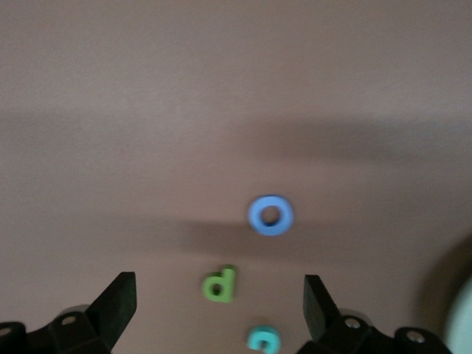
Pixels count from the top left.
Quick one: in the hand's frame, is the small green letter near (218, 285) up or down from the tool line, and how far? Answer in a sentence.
The gripper's vertical error to the small green letter near (218, 285), expressed in its own frame, is 39mm down.

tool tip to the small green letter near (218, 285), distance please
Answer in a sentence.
Distance from the claw tips to the small green letter near (218, 285) is estimated at 95mm.

